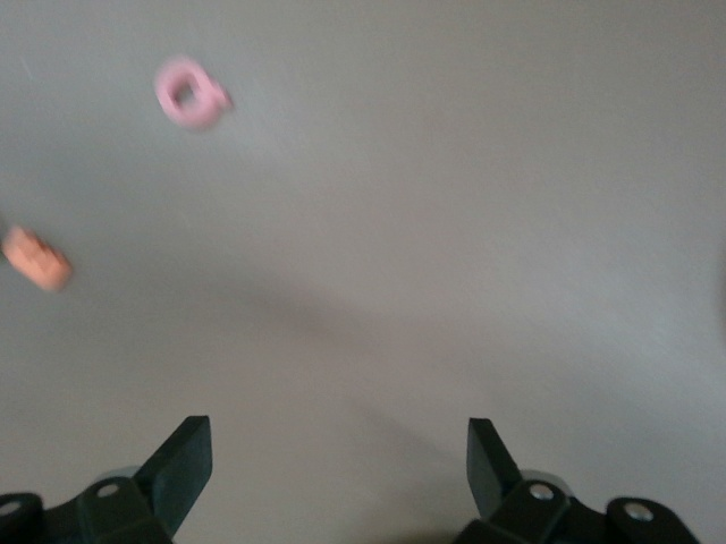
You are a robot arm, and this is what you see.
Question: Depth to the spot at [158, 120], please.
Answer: About 25.8 centimetres from the camera.

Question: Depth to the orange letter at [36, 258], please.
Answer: About 26.4 centimetres from the camera.

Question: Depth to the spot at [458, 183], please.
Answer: About 25.1 centimetres from the camera.

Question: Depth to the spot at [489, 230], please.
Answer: About 25.2 centimetres from the camera.

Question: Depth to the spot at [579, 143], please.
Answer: About 24.4 centimetres from the camera.

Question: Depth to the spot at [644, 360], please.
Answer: About 25.3 centimetres from the camera.

